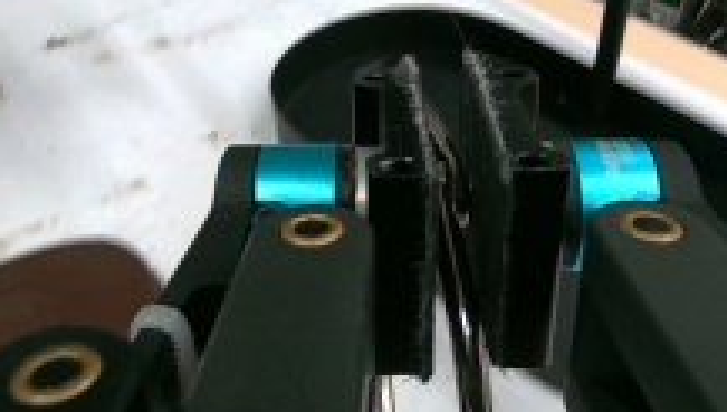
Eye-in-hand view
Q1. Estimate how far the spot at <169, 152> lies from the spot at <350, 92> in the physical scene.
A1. 10.8 cm

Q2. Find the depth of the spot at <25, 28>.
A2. 50.7 cm

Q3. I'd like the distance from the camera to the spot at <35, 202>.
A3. 36.5 cm

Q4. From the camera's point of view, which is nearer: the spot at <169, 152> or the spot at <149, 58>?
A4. the spot at <169, 152>

